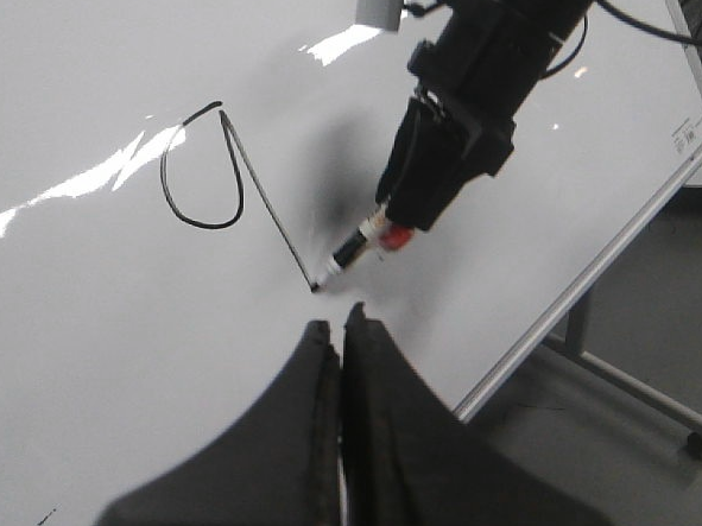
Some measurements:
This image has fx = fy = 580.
camera range to the surface at column 37, row 330: 33 cm.
the surface at column 358, row 454 depth estimate: 9 cm.
farther of the surface at column 604, row 431 and the surface at column 455, row 430: The surface at column 604, row 431.
nearer the camera, the surface at column 204, row 145 or the surface at column 639, row 317: The surface at column 204, row 145.
the surface at column 473, row 344 distance from viewpoint: 50 cm.
the surface at column 604, row 431 distance from the surface at column 37, row 330: 123 cm.
d(the surface at column 455, row 430, the surface at column 473, row 344): 43 cm.
